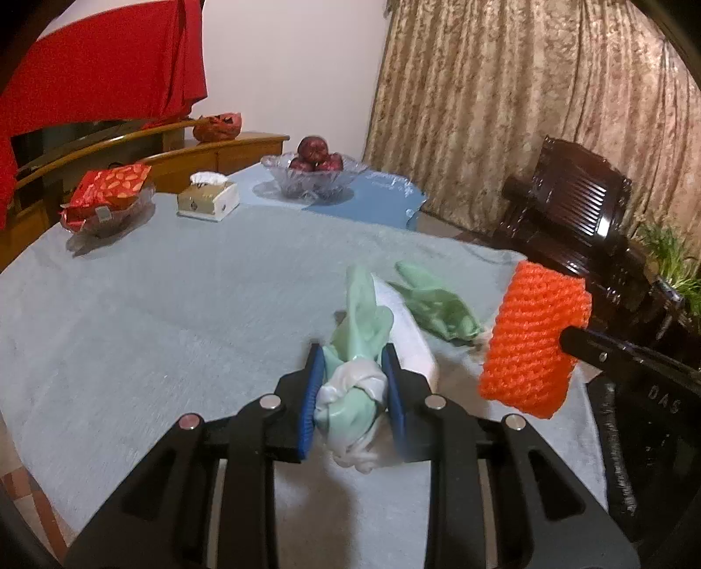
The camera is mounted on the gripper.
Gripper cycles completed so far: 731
Prompt: Does point (474, 388) or the grey-covered tabletop at pixel (175, 307) sit farther from the camera? Answer in JSON.
Response: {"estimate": "grey-covered tabletop at pixel (175, 307)"}

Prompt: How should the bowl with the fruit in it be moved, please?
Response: Please lift it slowly with support from underneath and keep it level, so that the fruit doesn't roll out and the bowl isn't chipped.

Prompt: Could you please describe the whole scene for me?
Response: A large table with a grey cover fills most of the view, and a black gripper in front is holding something pale green and white, with a bumpy orange item close by on the right. On and beyond the table are a tissue box, a red packet in a clear dish and a bowl of dark red fruit. In the background there are long curtains, a dark wooden chair, a green plant and a red cloth.

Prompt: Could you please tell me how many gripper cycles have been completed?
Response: So far, 731 gripper cycles have been completed.

Prompt: is point (156, 289) behind point (217, 412) depth-wise
Answer in JSON.
Response: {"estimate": true}

Prompt: ok so the pale green rubber glove at pixel (357, 350) and point (491, 275), which one is further away from the camera in this shot
Answer in JSON.
Response: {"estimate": "point (491, 275)"}

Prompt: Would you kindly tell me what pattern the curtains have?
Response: The curtains have a mottled, floral-looking pattern in beige and brown tones.

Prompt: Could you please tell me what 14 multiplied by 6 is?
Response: 14 multiplied by 6 is 84.

